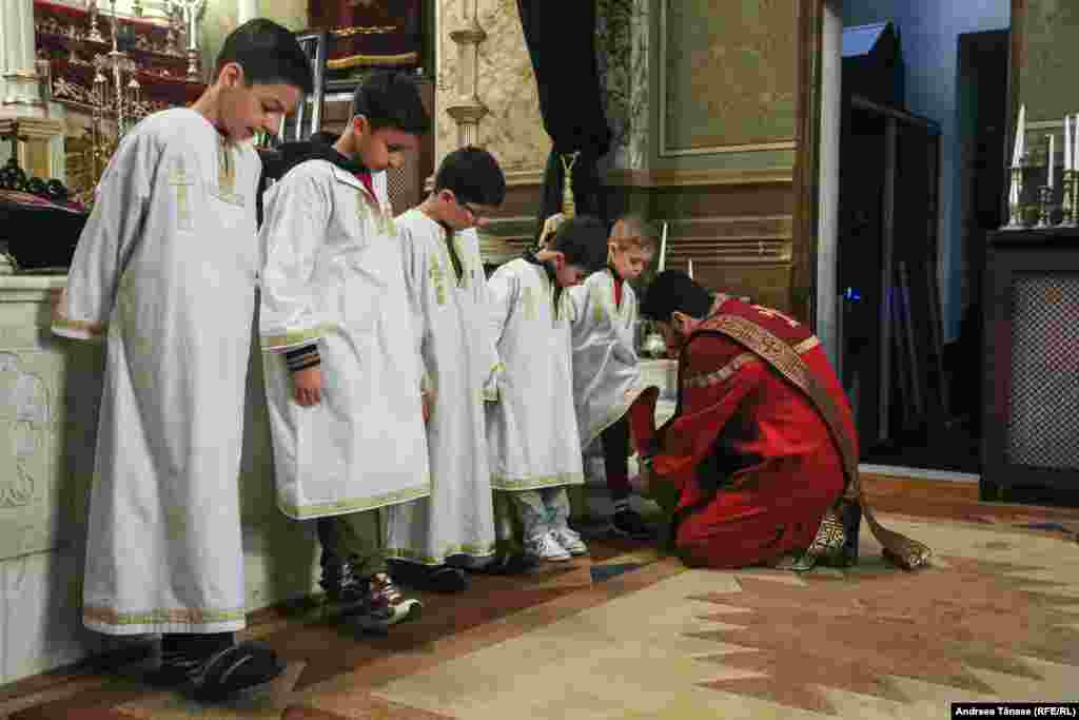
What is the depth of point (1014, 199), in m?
4.812
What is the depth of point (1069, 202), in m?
4.730
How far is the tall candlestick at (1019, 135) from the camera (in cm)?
486.3
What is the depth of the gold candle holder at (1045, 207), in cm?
477.0
